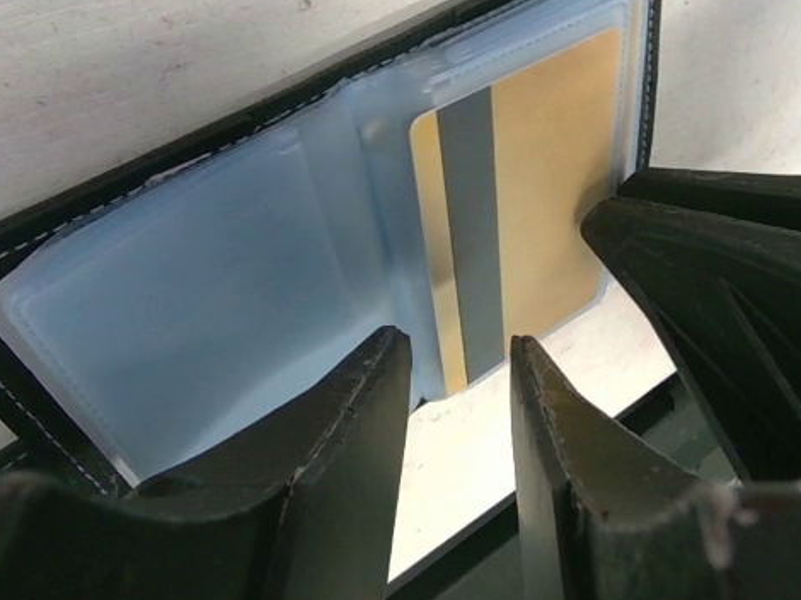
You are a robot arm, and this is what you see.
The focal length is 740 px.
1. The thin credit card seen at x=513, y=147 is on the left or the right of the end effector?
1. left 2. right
2.
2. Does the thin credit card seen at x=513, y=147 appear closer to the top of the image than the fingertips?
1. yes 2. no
1.
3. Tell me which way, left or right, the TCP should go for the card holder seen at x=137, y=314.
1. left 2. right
1.
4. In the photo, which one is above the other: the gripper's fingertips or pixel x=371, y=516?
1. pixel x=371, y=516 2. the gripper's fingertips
2.
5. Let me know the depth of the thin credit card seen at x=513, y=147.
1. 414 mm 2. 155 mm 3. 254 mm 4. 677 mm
2.
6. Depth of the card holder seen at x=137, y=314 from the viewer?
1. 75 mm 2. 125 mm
2.
